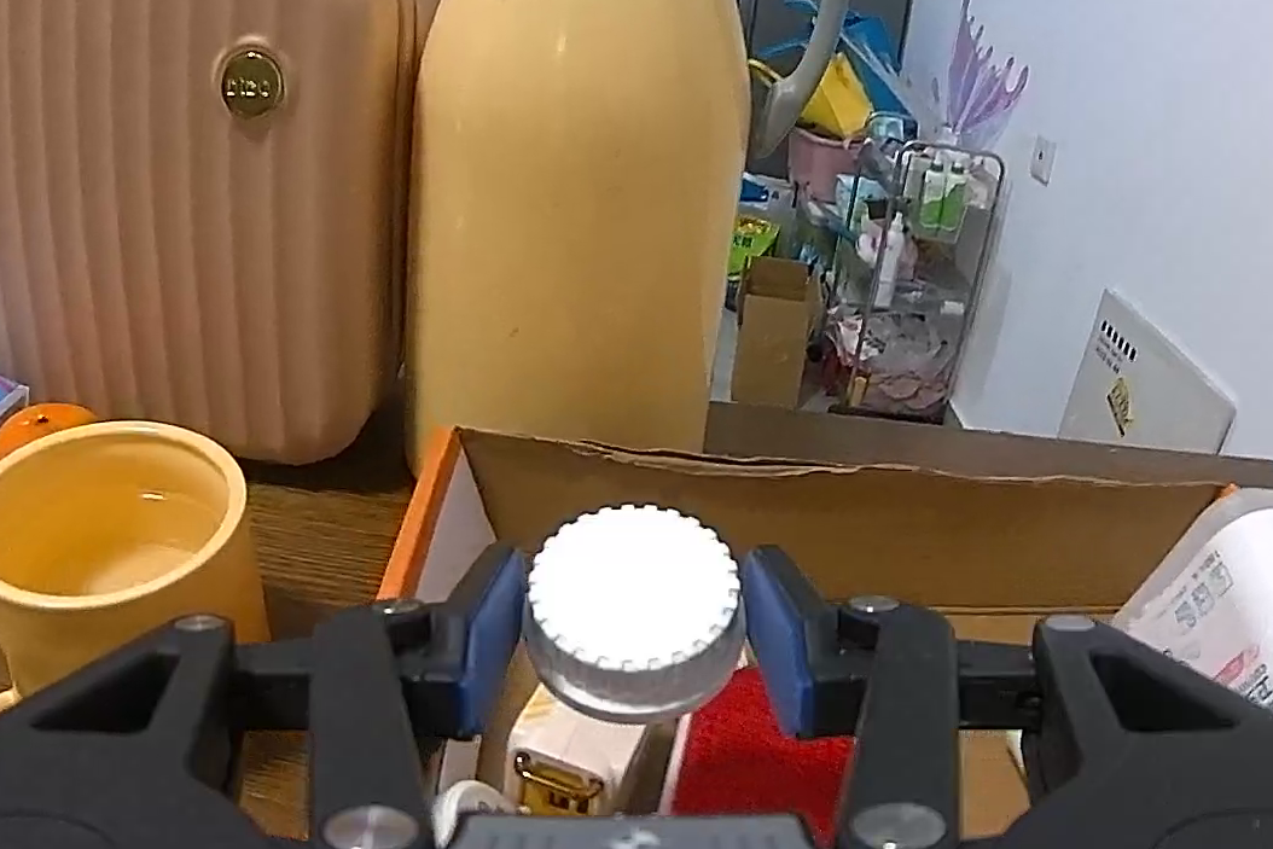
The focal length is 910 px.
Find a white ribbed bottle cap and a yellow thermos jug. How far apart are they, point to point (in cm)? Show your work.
White ribbed bottle cap: at (633, 604), depth: about 13.4 cm
Yellow thermos jug: at (582, 169), depth: about 32.5 cm
Gap across the image: about 10.5 cm
Depth gap = 32.5 - 13.4 = 19.1 cm
Straight-line distance = sqrt(gap across the image^2 + depth gap^2) = sqrt(10.5^2 + 19.1^2) = 21.8 cm
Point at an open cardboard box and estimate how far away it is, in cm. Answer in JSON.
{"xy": [836, 507], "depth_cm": 32.9}
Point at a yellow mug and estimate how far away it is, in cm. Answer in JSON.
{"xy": [99, 568], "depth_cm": 26.8}
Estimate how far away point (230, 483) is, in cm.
25.4
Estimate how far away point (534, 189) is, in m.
0.328
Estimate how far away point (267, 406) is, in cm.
35.9
